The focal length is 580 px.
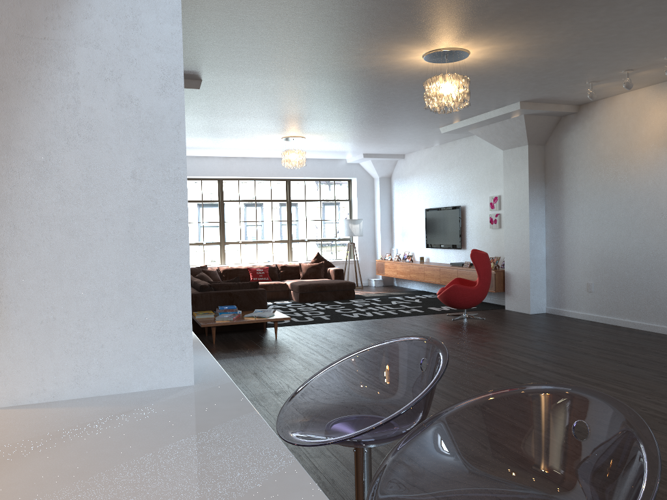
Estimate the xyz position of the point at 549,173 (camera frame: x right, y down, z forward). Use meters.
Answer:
(3.24, -1.15, 8.66)

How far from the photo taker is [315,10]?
14.2ft

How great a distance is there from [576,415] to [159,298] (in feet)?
4.04

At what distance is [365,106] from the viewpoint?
774 cm

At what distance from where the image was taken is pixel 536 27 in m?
4.82

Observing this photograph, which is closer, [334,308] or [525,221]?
[525,221]

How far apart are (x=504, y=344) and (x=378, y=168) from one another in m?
7.39

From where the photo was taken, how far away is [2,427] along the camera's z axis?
1.48 m

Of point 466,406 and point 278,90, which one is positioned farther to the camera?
point 278,90

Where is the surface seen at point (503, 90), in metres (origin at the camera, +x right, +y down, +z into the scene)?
(2.07, -1.94, 7.05)

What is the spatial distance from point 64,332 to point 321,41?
3971 millimetres

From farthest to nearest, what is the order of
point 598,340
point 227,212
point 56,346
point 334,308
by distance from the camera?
point 227,212, point 334,308, point 598,340, point 56,346

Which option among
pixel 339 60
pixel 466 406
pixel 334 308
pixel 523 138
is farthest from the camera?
pixel 334 308

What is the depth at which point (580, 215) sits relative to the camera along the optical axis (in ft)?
26.6

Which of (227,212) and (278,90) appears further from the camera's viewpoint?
(227,212)

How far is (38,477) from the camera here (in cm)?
117

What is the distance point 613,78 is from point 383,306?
5.05 m

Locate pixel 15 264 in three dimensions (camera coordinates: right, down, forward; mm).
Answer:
(-913, 42, 1661)

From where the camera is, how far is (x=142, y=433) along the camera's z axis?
1406 mm

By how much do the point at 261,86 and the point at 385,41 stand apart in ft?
6.42

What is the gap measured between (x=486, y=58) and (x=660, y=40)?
153cm

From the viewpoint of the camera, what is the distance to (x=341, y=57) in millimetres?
5521

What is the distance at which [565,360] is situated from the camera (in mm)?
5708
